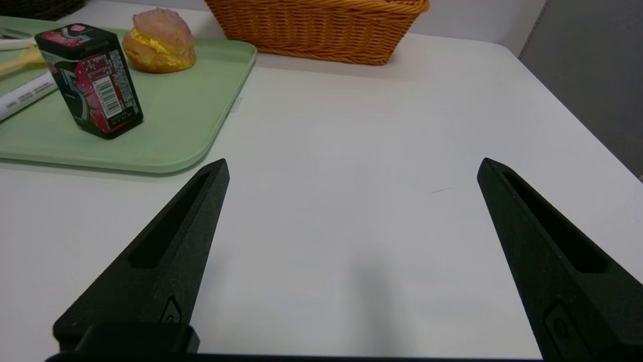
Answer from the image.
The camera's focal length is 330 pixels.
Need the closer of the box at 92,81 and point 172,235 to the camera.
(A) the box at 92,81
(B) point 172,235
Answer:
(B) point 172,235
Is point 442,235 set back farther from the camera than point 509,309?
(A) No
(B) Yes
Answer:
(B) Yes
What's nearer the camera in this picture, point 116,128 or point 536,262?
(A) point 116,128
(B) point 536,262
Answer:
(B) point 536,262
